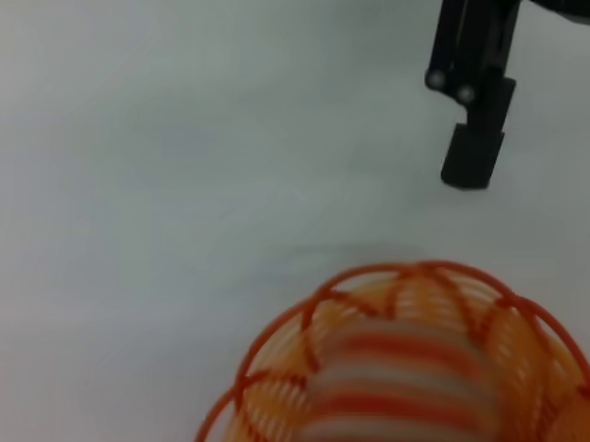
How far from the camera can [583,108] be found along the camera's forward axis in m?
0.339

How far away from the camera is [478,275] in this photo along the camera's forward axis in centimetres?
30.2

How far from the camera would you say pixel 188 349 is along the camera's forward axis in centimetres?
32.7

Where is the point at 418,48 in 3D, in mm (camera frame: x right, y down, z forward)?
(54, -76, 366)

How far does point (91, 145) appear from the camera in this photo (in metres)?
0.378

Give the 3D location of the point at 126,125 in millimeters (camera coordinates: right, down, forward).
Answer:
(-78, -44, 379)

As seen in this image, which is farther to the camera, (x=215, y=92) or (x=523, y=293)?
(x=215, y=92)

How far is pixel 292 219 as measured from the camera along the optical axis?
1.123ft

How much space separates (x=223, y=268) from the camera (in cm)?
33.9

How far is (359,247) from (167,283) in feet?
0.261

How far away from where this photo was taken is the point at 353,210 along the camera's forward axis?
0.338 m

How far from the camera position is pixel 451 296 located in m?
0.298

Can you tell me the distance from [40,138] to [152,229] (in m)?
0.080

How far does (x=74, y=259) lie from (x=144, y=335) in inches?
1.97

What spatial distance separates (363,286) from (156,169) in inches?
4.40

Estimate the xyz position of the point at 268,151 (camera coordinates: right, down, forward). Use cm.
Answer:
(-1.1, -3.0, 35.9)

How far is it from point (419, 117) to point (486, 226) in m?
0.056

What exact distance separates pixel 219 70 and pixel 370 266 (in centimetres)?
12.6

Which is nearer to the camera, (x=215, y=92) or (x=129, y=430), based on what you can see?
(x=129, y=430)

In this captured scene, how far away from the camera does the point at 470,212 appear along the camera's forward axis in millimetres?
327
